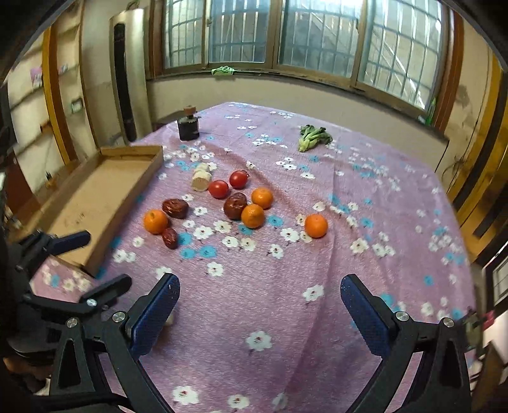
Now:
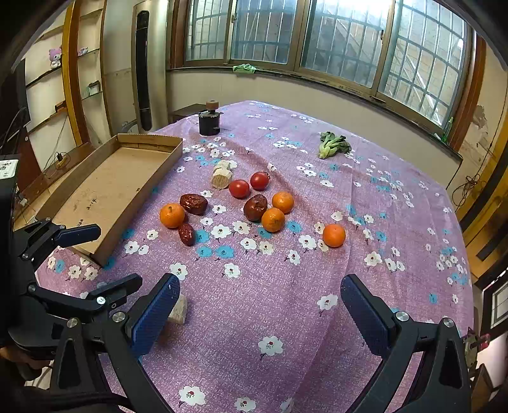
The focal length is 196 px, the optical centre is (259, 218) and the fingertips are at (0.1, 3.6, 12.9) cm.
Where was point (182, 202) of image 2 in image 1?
[164, 208]
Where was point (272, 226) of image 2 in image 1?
[252, 222]
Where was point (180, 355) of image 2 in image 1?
[170, 356]
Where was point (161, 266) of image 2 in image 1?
[147, 270]
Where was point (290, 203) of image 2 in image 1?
[269, 198]
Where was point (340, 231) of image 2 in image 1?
[323, 221]
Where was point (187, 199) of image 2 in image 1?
[169, 204]
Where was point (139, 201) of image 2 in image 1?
[124, 210]
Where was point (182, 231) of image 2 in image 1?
[165, 236]
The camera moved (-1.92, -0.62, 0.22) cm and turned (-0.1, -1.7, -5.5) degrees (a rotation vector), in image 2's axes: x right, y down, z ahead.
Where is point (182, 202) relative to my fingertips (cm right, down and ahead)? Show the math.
In image 1: (164, 208)
Lens distortion: too large to triangulate
Estimated depth ≈ 27.1 cm
Right of the camera ≈ -11.3 cm
Down from the camera ≈ -2.3 cm
From the fingertips = (right, down, depth) - fingertips = (-11.3, -2.3, 27.1) - (0.1, 3.6, 12.9) = (-11.4, -5.9, 14.2) cm
Between the fingers? no
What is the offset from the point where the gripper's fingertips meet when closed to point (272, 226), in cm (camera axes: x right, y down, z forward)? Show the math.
In image 1: (252, 222)
Lens distortion: small
Corrected for the turn = (252, 222) rotated by (0.1, 1.7, 5.5) degrees = (257, 221)
Disparity in x = 257 - 272 = -15 px
Pixels from centre = 257 - 259 = -2 px
Depth = (focal length · move right - pixels from centre · move ahead) / disparity = (196 · (-1.92) - (-2) · 0.22) / (-15) = (-376.32 - (-0.44)) / (-15) = -375.88 / (-15) = 25.1 cm
Right of the camera = (x - centre x) · depth / focal length = (272 - 259) · 25.1 / 196 = 1.7 cm
Down from the camera = (y - centre y) · depth / focal length = (226 - 218) · 25.1 / 196 = 1.0 cm
From the fingertips = (right, down, depth) - fingertips = (1.7, 1.0, 25.1) - (0.1, 3.6, 12.9) = (1.6, -2.6, 12.2) cm
Between the fingers? no
